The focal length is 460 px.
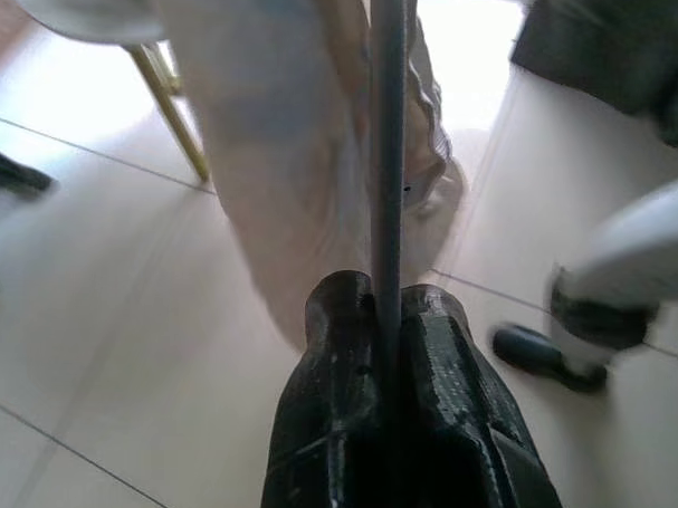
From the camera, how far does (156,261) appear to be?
35.30 inches

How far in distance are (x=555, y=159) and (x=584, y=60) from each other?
21.3 cm

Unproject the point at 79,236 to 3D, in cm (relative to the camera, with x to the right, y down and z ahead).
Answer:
(-53.6, -3.7, 93.0)

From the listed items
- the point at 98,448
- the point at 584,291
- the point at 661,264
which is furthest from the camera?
the point at 98,448

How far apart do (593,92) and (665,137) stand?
167 millimetres

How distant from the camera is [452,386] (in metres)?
0.063

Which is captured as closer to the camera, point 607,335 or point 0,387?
point 607,335

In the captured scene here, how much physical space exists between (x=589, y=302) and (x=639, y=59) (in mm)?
659

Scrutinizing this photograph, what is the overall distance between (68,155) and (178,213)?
0.307 metres

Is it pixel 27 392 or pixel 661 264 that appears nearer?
pixel 661 264

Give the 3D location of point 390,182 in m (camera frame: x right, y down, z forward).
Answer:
(0.008, -0.011, 0.072)

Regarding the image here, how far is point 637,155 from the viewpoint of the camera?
874mm

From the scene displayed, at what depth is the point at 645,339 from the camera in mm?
458

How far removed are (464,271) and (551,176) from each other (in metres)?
0.262

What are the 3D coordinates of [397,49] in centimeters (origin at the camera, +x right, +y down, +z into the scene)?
(0.9, -3.1, 6.7)

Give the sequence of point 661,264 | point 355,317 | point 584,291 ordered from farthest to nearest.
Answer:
point 584,291, point 661,264, point 355,317

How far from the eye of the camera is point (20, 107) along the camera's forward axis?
3.428 ft

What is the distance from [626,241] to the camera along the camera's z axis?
36.6 centimetres

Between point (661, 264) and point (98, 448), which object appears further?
point (98, 448)

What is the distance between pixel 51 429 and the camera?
0.832 m

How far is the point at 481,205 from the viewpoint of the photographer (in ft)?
2.854

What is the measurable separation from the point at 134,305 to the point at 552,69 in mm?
984

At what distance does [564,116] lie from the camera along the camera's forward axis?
2.983 feet
